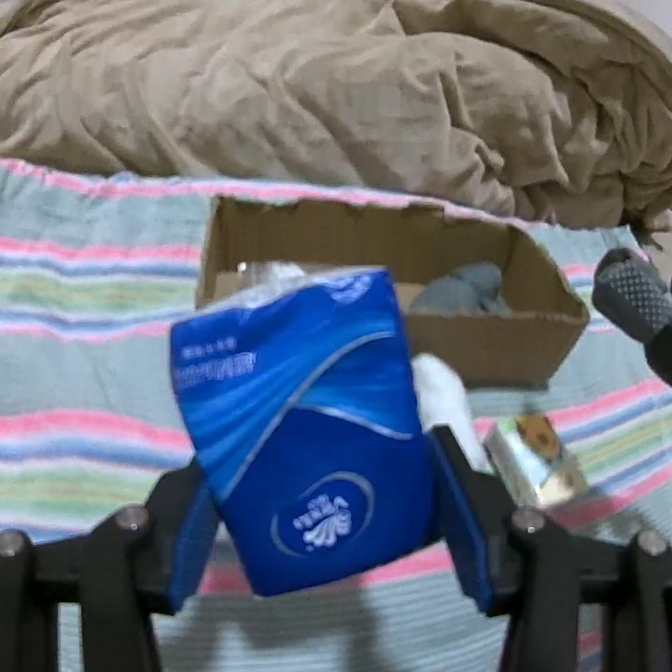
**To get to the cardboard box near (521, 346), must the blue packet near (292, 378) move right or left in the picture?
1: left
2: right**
2

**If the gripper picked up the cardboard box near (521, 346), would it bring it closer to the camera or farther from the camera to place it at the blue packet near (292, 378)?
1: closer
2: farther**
1

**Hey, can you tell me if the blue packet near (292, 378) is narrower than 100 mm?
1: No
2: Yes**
2

